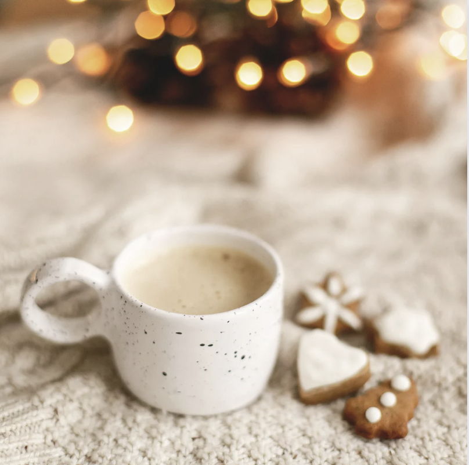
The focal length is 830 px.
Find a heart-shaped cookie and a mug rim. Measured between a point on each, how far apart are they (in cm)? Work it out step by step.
Heart-shaped cookie: at (329, 367), depth ≈ 41.2 cm
Mug rim: at (199, 229), depth ≈ 43.0 cm
Offset across the image ≈ 9.4 cm
Depth offset = 43.0 - 41.2 = 1.8 cm
Straight-line distance = √(offset across the image² + depth offset²) = √(9.4² + 1.8²) = 9.6 cm
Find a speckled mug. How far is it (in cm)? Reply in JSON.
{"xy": [167, 336], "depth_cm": 37.1}
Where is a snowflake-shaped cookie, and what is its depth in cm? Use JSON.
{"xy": [331, 306], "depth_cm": 45.7}
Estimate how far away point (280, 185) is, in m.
0.591
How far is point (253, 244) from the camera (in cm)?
42.3
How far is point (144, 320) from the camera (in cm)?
37.2
